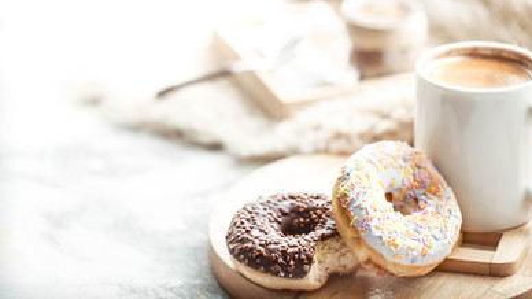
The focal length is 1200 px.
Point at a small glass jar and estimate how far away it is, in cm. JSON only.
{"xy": [384, 32], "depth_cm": 97.5}
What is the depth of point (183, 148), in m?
0.959
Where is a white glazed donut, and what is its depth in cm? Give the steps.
Location: (395, 210)
Edges: (358, 151), (433, 268)
Size in the image = √((433 − 358)² + (268 − 151)²) = 139 px
True size ≈ 8.8 cm
Depth = focal length × true size / size in the image = 1200 × 8.8 / 139 = 76.0 cm
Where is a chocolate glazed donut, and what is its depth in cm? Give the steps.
Location: (288, 242)
Edges: (226, 233), (357, 261)
Size in the image = √((357 − 226)² + (261 − 233)²) = 134 px
True size ≈ 8.5 cm
Depth = focal length × true size / size in the image = 1200 × 8.5 / 134 = 76.1 cm
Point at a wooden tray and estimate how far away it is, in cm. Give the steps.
Location: (268, 81)
Edges: (214, 44), (409, 80)
Size in the image = √((409 − 214)² + (80 − 44)²) = 198 px
True size ≈ 16.2 cm
Depth = focal length × true size / size in the image = 1200 × 16.2 / 198 = 98.2 cm
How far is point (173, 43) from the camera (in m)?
1.093
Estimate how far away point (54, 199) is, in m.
0.898
